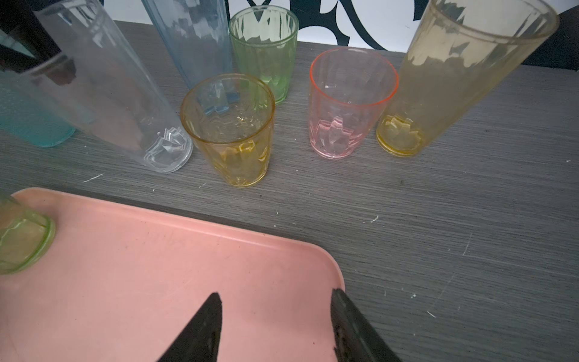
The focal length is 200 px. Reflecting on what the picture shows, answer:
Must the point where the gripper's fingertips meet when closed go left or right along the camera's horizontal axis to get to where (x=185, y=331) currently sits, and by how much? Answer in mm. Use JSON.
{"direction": "left", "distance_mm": 30}

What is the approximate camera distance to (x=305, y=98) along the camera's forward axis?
0.314m

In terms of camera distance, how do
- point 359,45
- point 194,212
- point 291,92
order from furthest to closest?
point 359,45 > point 291,92 > point 194,212

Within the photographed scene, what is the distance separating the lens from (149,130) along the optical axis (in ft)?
0.677

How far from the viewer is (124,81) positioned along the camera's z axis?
0.543 ft

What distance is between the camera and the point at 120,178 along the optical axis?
0.834ft

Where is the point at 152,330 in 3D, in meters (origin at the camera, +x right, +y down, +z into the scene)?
(-0.111, 0.123, 0.179)

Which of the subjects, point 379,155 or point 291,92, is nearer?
point 379,155

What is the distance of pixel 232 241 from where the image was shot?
0.213 m

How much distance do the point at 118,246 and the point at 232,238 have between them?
0.121 metres

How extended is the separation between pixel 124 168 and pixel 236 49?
19.9 cm

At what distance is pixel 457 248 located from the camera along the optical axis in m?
0.207

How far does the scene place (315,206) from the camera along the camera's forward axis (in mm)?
232

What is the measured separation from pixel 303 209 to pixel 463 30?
187mm

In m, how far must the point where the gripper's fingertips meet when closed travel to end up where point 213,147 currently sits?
0.117

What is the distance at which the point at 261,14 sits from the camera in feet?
0.865

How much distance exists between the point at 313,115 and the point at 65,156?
33.1cm

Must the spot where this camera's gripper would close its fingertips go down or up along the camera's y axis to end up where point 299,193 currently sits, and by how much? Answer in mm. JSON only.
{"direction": "up", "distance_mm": 38}

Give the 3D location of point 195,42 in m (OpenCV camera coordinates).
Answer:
(-0.087, -0.141, 0.216)

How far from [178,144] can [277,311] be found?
0.205m

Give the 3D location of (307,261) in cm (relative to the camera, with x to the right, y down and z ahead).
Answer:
(3.0, 7.4, 20.2)

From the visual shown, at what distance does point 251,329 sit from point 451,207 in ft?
0.801

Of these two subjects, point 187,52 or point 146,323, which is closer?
point 146,323

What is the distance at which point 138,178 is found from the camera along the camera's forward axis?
25.4cm

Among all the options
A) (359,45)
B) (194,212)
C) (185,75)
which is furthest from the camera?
(359,45)

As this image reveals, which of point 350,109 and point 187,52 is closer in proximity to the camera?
point 350,109

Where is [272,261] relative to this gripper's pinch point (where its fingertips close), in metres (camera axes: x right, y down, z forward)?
(-0.004, 0.023, 0.109)
